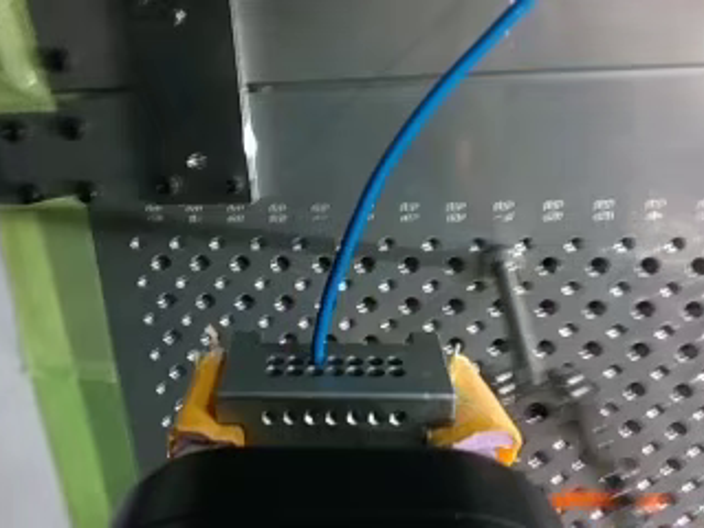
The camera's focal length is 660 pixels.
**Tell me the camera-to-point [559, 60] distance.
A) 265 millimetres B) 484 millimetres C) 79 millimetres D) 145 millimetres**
A) 265 millimetres

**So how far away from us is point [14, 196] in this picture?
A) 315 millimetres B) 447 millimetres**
A) 315 millimetres

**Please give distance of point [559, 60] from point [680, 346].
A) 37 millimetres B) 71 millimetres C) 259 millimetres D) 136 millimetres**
D) 136 millimetres

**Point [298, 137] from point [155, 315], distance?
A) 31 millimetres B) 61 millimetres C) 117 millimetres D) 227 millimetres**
C) 117 millimetres

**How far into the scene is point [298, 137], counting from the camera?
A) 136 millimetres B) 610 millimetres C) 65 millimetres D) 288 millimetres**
D) 288 millimetres

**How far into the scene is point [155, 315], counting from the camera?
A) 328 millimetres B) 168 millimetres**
A) 328 millimetres

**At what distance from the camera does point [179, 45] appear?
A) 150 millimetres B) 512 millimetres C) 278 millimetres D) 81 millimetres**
C) 278 millimetres

